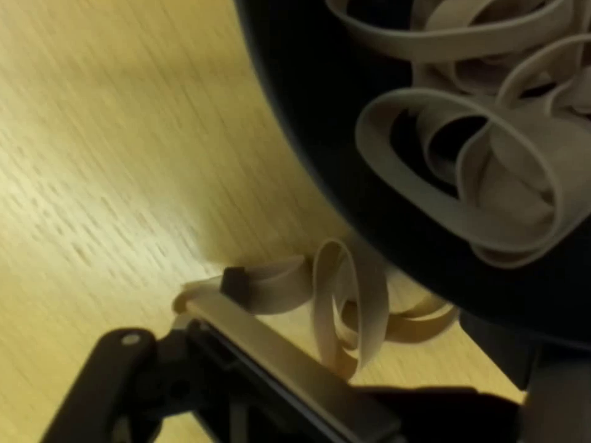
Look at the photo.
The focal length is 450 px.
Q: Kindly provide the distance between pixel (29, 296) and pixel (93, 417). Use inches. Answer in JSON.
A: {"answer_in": 4.5}
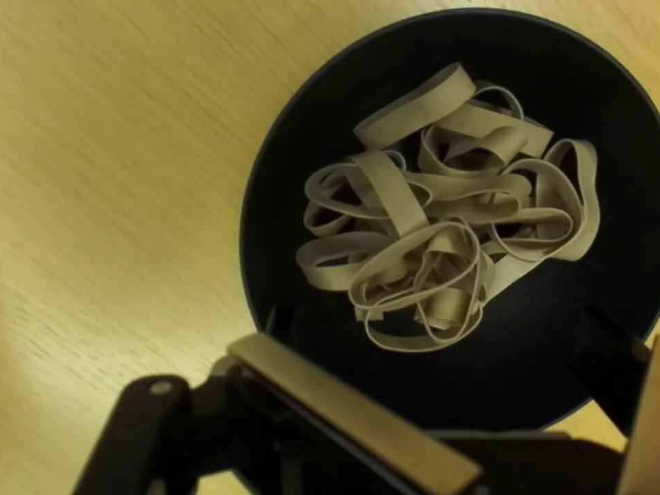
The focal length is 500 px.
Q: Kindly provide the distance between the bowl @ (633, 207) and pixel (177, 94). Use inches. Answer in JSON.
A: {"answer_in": 8.0}
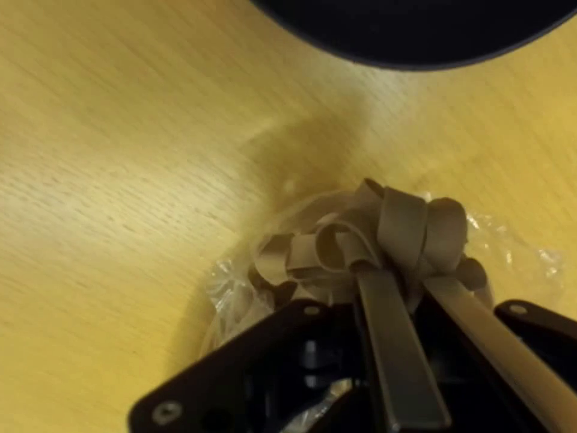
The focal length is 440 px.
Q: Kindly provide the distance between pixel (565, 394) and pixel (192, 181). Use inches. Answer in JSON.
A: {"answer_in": 7.4}
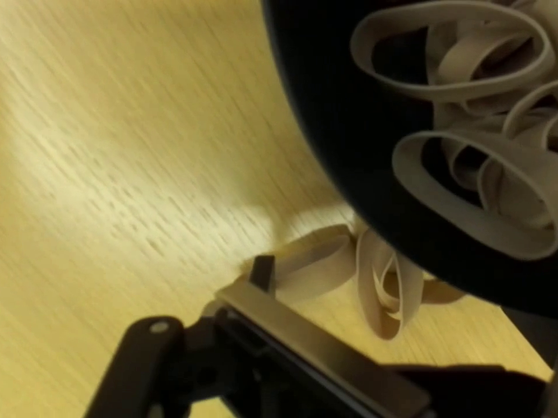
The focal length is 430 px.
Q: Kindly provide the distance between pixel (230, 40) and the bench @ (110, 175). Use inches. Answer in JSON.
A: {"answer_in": 2.9}
